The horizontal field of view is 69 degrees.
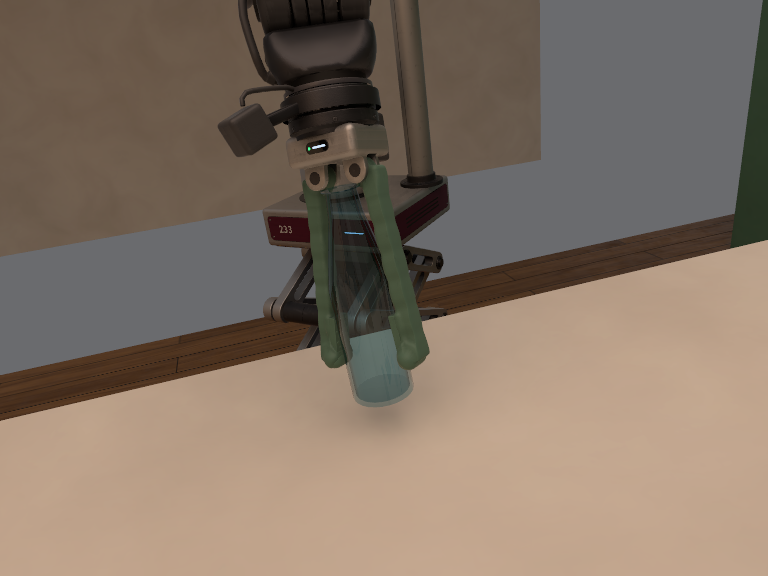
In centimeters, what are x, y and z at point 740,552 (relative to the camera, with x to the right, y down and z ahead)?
(19.5, 14.5, 30.5)

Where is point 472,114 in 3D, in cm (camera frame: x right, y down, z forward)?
(73.7, -144.5, 465.3)

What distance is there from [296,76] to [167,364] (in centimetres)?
206.4

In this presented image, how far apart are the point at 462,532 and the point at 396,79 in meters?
4.422

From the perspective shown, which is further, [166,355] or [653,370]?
[166,355]

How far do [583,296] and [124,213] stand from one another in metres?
4.200

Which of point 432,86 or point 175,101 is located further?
point 432,86

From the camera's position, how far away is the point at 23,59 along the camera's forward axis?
3.680 metres

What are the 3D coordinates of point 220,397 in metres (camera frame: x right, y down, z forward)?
(-0.150, 0.101, 0.513)

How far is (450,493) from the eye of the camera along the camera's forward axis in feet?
1.214

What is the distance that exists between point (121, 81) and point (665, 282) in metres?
4.143

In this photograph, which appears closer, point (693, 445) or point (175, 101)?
point (693, 445)

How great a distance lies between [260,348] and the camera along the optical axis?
224.9cm

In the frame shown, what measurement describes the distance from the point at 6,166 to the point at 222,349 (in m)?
2.739

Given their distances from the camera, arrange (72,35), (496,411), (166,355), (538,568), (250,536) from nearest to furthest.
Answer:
(538,568)
(250,536)
(496,411)
(166,355)
(72,35)

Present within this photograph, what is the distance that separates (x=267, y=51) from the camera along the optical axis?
1.214ft

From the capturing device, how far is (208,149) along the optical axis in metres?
4.183

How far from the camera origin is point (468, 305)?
2.393 metres

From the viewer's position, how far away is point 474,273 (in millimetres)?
2715

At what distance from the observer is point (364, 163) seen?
0.377 metres

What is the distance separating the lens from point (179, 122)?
4.066 metres

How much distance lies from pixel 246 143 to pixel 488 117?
4672 millimetres

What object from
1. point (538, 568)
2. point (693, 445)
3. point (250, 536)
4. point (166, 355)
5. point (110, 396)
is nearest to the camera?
point (538, 568)
